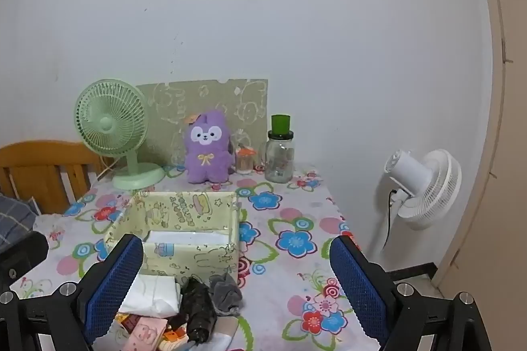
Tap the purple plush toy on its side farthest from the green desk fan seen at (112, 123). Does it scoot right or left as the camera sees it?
left
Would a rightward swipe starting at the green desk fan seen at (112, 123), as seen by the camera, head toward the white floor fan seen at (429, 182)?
yes
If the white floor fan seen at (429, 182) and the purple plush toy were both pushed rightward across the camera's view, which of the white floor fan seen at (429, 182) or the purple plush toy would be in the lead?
the white floor fan
